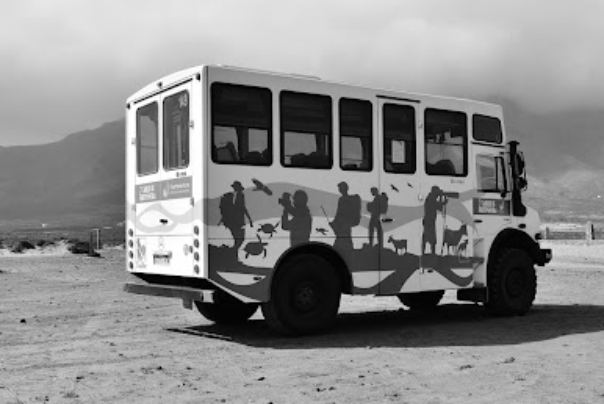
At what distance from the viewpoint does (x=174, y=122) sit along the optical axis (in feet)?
37.5

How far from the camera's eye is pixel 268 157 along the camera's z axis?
1112cm

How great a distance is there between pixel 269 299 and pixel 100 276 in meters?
15.4

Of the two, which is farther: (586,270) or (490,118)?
(586,270)

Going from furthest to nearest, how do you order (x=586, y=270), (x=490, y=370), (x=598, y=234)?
(x=598, y=234) → (x=586, y=270) → (x=490, y=370)

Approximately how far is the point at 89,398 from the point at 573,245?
1597 inches

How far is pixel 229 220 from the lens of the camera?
10.8 meters

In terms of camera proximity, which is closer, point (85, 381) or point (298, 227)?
point (85, 381)

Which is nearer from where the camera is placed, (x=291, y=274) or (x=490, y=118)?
(x=291, y=274)

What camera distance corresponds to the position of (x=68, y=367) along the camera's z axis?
9.28 metres

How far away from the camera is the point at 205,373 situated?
29.1ft

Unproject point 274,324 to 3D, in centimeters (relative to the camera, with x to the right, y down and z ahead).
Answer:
(-36, 161, 1131)

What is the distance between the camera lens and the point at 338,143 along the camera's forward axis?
1174 cm

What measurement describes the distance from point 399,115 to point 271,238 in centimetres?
280

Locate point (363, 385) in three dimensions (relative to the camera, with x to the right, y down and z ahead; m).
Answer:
(0.57, 1.70, 8.01)

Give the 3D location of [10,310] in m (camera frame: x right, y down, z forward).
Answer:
(-5.18, 1.93, 15.33)

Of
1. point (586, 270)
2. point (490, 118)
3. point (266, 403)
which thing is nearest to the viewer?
point (266, 403)

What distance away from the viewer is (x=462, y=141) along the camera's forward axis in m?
13.3

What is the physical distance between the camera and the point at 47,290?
66.1 ft

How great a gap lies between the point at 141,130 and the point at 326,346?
4.10 meters

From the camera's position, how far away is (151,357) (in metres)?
9.94

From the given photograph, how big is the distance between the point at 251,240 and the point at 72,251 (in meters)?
32.4

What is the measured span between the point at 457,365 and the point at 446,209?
4209mm
